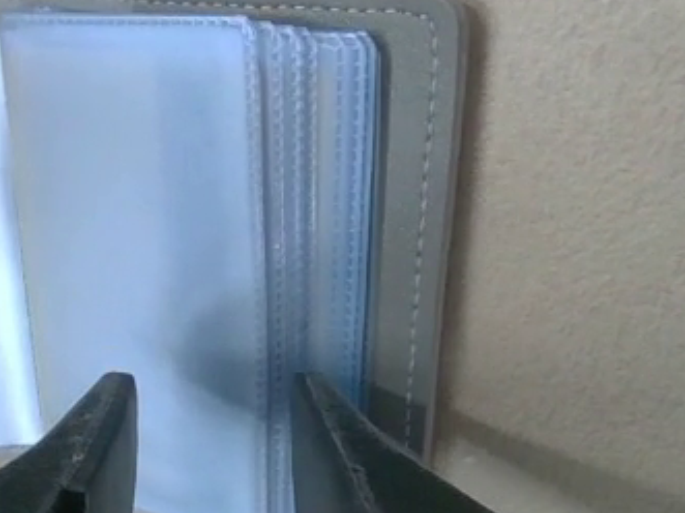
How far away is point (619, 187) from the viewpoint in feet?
0.426

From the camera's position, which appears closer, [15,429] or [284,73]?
[284,73]

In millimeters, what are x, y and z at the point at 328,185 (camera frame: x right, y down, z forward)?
(-3, -11, 141)

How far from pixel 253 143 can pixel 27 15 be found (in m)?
0.051

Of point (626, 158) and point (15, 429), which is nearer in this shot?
point (626, 158)

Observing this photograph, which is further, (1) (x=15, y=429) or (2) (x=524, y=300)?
(1) (x=15, y=429)

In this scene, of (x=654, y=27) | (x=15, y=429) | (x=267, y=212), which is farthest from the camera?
(x=15, y=429)

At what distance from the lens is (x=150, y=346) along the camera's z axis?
0.533 feet

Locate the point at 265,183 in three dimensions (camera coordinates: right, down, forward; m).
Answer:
(-0.012, -0.012, 0.142)

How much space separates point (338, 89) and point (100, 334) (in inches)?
2.68

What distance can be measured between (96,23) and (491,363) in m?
0.085

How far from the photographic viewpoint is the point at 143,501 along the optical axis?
17.5cm

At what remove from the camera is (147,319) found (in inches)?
6.33

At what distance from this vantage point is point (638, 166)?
0.128 metres

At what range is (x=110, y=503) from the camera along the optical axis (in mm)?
108

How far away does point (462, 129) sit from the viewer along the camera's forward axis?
0.137 metres

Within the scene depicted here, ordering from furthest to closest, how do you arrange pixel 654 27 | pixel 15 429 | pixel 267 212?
pixel 15 429 > pixel 267 212 > pixel 654 27

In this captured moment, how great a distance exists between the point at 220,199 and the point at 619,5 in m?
0.064

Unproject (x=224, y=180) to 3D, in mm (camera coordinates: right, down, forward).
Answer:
(-19, -12, 145)

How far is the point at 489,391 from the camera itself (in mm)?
148

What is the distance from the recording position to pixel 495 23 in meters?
0.130

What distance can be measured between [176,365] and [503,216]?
6.4cm

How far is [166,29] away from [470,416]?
0.260ft
